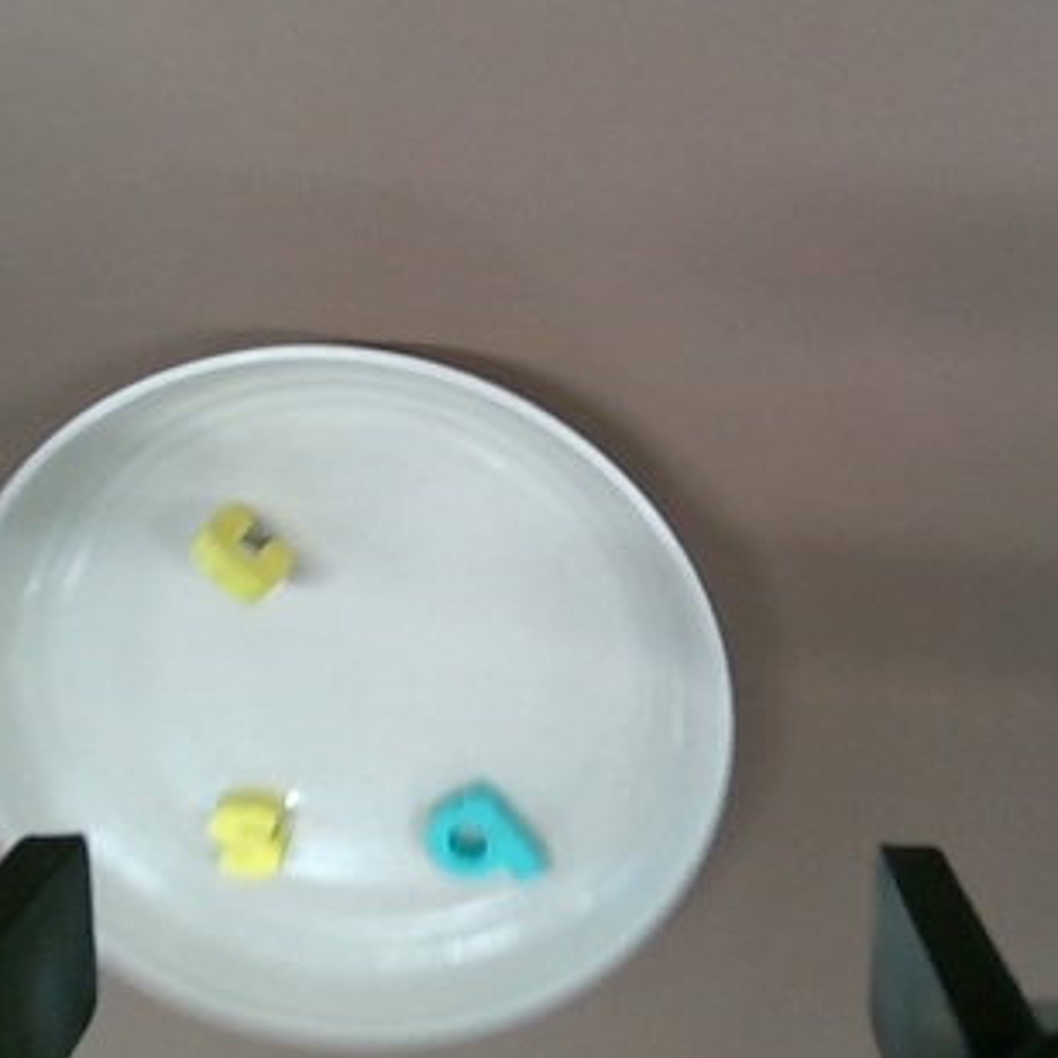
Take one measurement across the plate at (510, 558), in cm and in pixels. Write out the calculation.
Physical size: about 20.0 cm
Edges: (68, 424), (612, 968)
Size in pixels = sqrt((612 - 68)^2 + (968 - 424)^2) = 769 px
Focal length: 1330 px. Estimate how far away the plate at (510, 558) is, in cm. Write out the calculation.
Distance = focal length * physical size / size in pixels = 1330 * 20.0 / 769 = 34.6 cm
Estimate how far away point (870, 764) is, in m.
0.36
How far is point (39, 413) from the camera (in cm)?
34.1
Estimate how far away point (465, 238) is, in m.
0.32
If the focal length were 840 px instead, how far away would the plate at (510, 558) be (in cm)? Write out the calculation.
Distance = focal length * physical size / size in pixels = 840 * 20.0 / 769 = 21.8 cm
